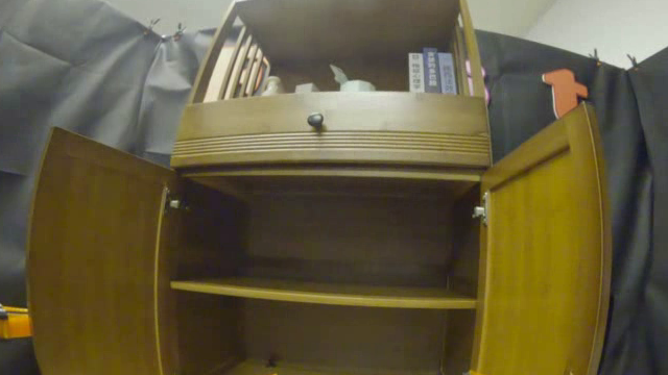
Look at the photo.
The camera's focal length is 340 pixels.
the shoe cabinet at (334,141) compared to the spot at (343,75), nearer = the shoe cabinet at (334,141)
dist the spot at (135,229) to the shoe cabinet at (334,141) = 36 centimeters
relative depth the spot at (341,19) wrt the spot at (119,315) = 47 centimeters
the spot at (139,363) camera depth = 41 centimeters
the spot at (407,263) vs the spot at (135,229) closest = the spot at (135,229)
